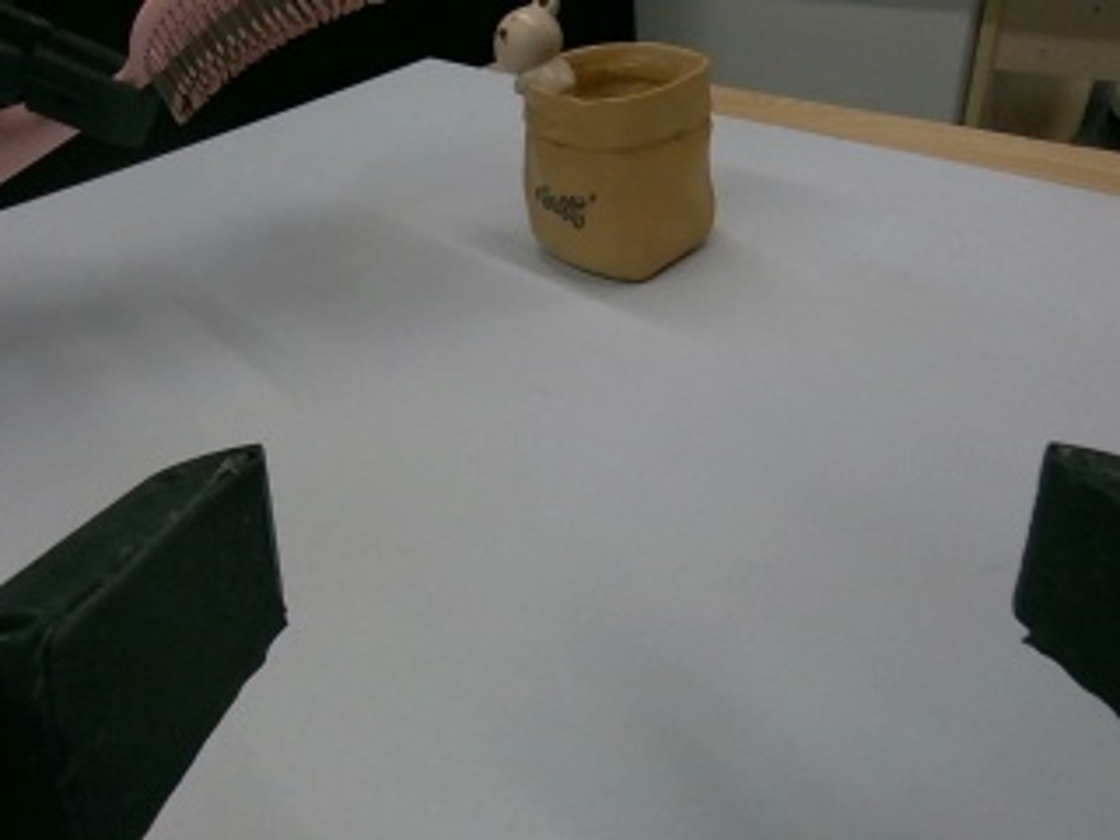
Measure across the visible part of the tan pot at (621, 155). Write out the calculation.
Real size ≈ 7.5 cm
Opposite edges: (525, 165), (707, 160)
Apparent size = √((707 − 525)² + (165 − 160)²) = 182 px
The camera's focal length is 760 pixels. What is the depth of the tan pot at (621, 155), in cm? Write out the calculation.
Distance from the camera = focal length × real size / apparent size = 760 × 7.5 / 182 = 31.3 cm
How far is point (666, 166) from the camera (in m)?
0.295
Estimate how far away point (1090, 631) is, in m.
0.082
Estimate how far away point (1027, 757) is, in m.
0.157
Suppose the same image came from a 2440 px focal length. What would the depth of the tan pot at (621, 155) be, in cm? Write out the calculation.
Distance from the camera = focal length × real size / apparent size = 2440 × 7.5 / 182 = 100.5 cm
